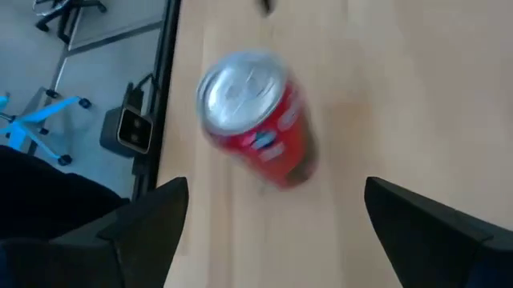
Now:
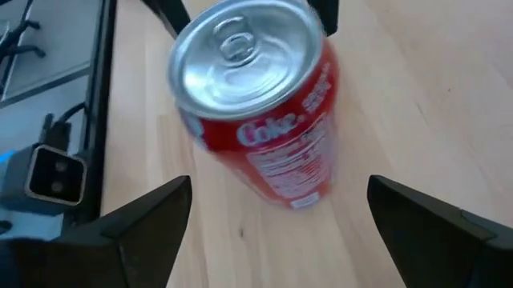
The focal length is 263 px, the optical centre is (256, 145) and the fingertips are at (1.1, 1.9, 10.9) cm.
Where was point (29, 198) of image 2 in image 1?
[117, 142]
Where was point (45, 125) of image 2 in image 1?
[128, 90]
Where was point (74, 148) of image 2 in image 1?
[144, 110]
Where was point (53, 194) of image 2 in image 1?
[132, 141]
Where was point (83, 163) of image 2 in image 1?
[151, 122]
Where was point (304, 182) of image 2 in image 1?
[291, 169]
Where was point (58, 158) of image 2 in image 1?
[136, 117]
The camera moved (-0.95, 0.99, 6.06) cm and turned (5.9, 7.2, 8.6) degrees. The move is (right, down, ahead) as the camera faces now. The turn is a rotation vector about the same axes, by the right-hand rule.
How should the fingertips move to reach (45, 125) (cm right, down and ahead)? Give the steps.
Same point in image 1: (128, 90)
Lens distortion: small
With the camera's turn undone = (128, 90) rotated by (-5.9, -7.2, -8.6) degrees = (81, 138)
Shift in x = 81 - 45 = 36 px
Pixels from centre = 81 - 256 = -175 px
Depth = (focal length · move right - pixels from centre · move ahead) / shift = (263 · (-0.95) - (-175) · 6.06) / 36 = (-249.85 - (-1060.5)) / 36 = 810.65 / 36 = 22.5 cm
Right of the camera ≈ -18.4 cm
Down from the camera ≈ -1.8 cm
From the fingertips = (right, down, depth) - fingertips = (-18.4, -1.8, 22.5) - (1.1, 1.9, 10.9) = (-19.5, -3.7, 11.6) cm
Between the fingers? no
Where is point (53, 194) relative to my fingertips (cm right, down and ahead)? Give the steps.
Same point in image 1: (132, 141)
Lens distortion: small
With the camera's turn undone = (132, 141) rotated by (-5.9, -7.2, -8.6) degrees = (91, 192)
Shift in x = 91 - 53 = 38 px
Pixels from centre = 91 - 256 = -165 px
Depth = (focal length · move right - pixels from centre · move ahead) / shift = (263 · (-0.95) - (-165) · 6.06) / 38 = (-249.85 - (-999.9)) / 38 = 750.05 / 38 = 19.7 cm
Right of the camera ≈ -15.5 cm
Down from the camera ≈ 3.7 cm
From the fingertips = (right, down, depth) - fingertips = (-15.5, 3.7, 19.7) - (1.1, 1.9, 10.9) = (-16.6, 1.8, 8.8) cm
Between the fingers? no
